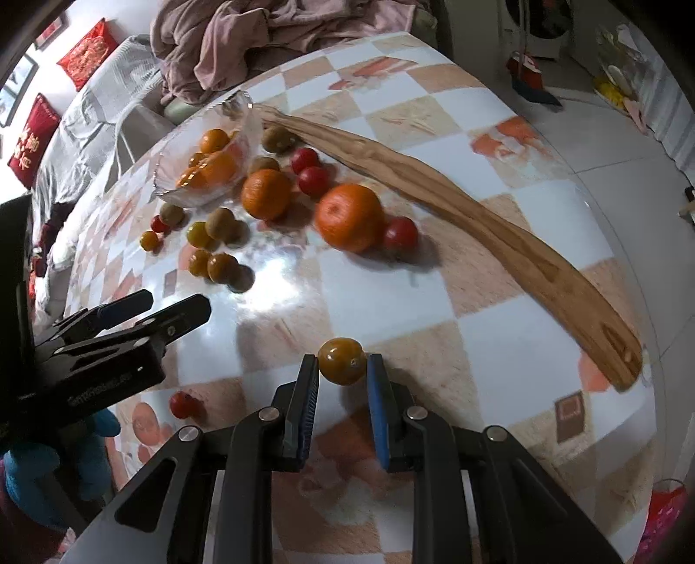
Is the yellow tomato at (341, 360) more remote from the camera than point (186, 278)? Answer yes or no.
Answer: No
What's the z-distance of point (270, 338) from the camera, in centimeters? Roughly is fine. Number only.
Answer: 16
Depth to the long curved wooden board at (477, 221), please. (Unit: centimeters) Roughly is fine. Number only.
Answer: 13
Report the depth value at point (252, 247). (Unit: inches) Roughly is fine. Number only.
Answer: 7
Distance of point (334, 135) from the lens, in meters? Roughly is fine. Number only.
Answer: 0.18
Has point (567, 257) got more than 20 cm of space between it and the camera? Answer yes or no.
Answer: No
